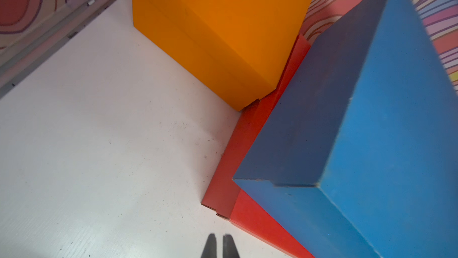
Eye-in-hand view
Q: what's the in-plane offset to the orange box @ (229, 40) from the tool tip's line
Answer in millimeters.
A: 17 mm to the right, then 108 mm up.
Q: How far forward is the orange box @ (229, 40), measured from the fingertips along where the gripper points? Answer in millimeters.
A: 217 mm.
